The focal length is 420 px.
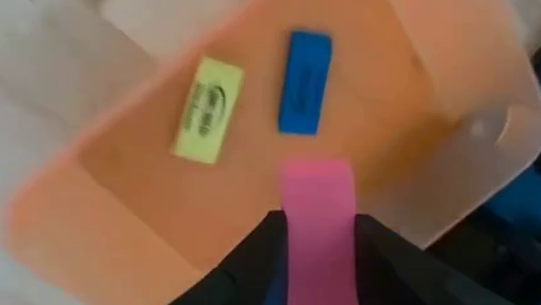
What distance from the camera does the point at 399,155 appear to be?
0.811 feet

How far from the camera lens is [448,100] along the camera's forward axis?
9.48 inches

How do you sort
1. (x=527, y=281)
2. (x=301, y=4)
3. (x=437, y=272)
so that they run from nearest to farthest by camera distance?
(x=437, y=272) → (x=527, y=281) → (x=301, y=4)

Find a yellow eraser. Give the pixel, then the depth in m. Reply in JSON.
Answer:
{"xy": [208, 110], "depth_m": 0.210}

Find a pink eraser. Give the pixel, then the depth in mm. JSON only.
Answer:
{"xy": [318, 237], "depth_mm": 103}

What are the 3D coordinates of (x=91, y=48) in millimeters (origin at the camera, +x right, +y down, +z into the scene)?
(-83, -48, 195)

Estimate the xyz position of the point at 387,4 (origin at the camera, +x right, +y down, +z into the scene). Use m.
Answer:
(0.061, -0.077, 0.214)

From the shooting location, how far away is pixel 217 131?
215 mm

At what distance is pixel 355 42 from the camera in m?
0.217

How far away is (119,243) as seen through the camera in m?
0.231

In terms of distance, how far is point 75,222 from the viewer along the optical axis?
220 millimetres

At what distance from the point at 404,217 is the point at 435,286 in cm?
18.2

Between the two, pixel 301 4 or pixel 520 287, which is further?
pixel 301 4

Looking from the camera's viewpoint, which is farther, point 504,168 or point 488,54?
point 488,54

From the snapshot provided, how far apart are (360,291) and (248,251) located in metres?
0.038

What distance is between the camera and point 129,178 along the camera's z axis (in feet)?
0.716

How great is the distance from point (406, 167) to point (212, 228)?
0.400ft

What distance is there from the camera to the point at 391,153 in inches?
9.67

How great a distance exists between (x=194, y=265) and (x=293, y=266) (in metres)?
0.161

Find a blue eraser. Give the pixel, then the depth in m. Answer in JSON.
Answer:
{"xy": [306, 80], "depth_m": 0.216}

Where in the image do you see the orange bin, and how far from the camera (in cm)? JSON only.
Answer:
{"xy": [416, 69], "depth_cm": 23.0}
